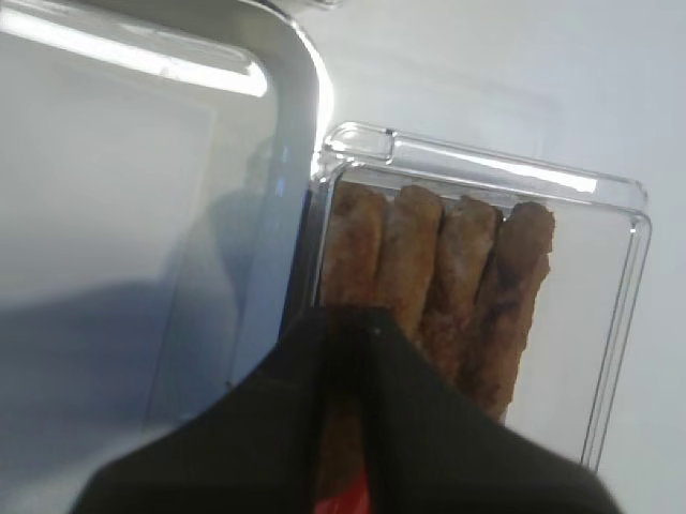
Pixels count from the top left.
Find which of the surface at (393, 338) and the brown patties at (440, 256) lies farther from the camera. the brown patties at (440, 256)
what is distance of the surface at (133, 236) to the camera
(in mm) 182 millimeters
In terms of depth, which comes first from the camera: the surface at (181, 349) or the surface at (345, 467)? the surface at (345, 467)
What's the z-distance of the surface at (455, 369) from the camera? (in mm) 161 millimeters
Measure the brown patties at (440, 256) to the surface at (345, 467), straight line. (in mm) 68 millimeters
